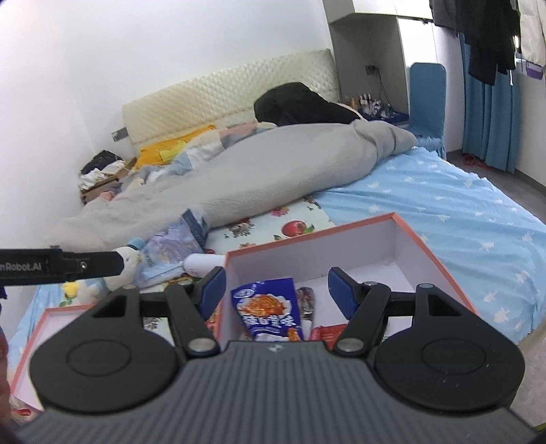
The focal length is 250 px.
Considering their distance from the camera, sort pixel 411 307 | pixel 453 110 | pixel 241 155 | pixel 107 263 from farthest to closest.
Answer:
pixel 453 110, pixel 241 155, pixel 107 263, pixel 411 307

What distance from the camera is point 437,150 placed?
145.5 cm

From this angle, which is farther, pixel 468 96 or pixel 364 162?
pixel 468 96

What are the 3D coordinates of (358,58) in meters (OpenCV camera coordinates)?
(0.705, -1.317, 1.832)

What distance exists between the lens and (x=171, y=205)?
0.81 meters

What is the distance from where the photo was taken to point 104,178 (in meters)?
1.65

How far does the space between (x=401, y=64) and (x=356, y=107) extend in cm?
56.8

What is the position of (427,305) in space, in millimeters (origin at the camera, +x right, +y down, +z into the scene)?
(49, 31, 68)

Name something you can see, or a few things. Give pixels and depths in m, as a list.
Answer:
- dark wrapper [306,302]: 0.441 m

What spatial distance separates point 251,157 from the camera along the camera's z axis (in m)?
0.94

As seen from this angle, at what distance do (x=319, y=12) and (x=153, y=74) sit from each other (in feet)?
4.92

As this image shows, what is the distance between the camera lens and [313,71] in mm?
1851

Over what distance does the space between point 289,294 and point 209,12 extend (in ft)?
7.09

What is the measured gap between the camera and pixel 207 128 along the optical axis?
1877 millimetres

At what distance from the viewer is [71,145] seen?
60.95 inches

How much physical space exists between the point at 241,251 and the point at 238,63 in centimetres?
185.0

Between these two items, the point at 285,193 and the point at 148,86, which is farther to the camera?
the point at 148,86

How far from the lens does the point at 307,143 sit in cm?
93.1
